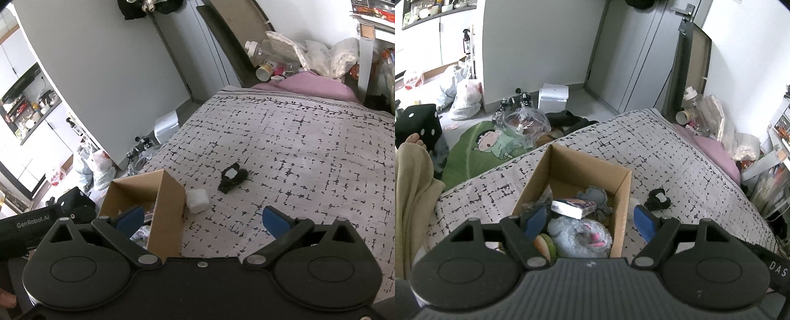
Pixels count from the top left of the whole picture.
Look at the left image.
1. Please tell me the depth of the bedspread at column 309, row 160 as seen from the camera. In cm, please.
32.0 cm
2. Check if the spot at pixel column 295, row 236 is closer to camera than the white foam block at column 197, row 201. Write 1 for yes and 0 for no.
1
3. Give the depth of the spot at pixel column 77, row 142 relative to the camera. In cm, please.
199.4 cm
4. The spot at pixel column 251, row 252 is it farther from camera than the spot at pixel column 147, row 111? Write 1 for yes and 0 for no.
0
